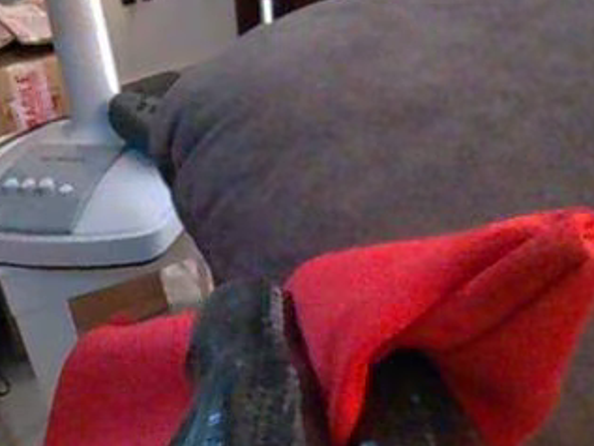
Of the surface at 424,390 and the surface at 252,158, the lower depth value goes to the surface at 424,390.
Between the surface at 523,424 and the surface at 89,62, the one more in the foreground is the surface at 523,424.
From the surface at 523,424 to the surface at 252,117 it is 25.2 cm.
The range from the camera to the surface at 413,287 is 7.1 cm.
